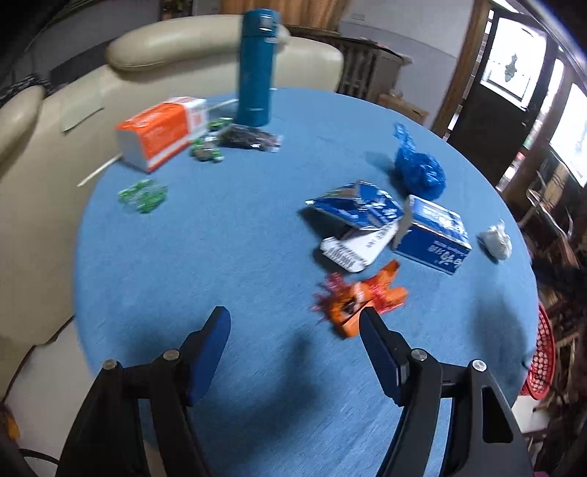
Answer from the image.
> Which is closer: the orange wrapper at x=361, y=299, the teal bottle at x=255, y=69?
The orange wrapper
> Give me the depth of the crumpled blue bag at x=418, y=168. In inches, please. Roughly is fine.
About 10 inches
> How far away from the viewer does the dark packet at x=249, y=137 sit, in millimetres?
About 301 millimetres
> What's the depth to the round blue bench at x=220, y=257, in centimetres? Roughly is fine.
About 19 centimetres
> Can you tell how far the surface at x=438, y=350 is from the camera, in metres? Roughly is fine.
About 0.16 metres
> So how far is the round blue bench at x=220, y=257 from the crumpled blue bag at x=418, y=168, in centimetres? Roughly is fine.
About 27 centimetres
